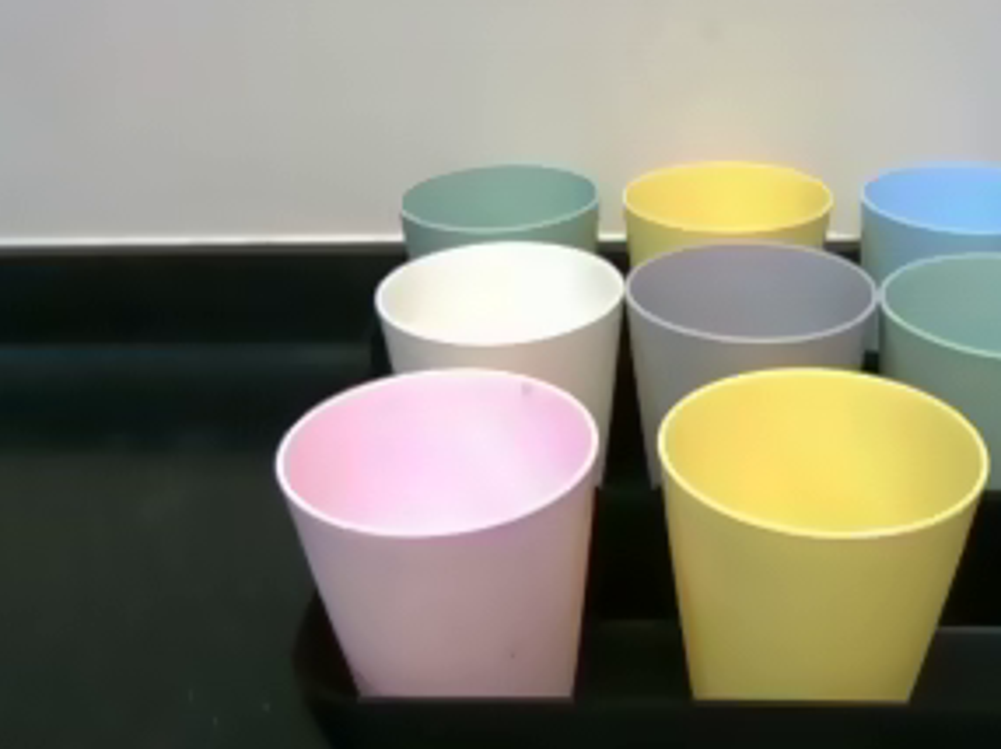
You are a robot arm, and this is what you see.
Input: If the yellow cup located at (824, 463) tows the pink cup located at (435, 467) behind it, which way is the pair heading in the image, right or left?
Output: right
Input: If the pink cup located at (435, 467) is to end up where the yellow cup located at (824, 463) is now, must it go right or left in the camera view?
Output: right
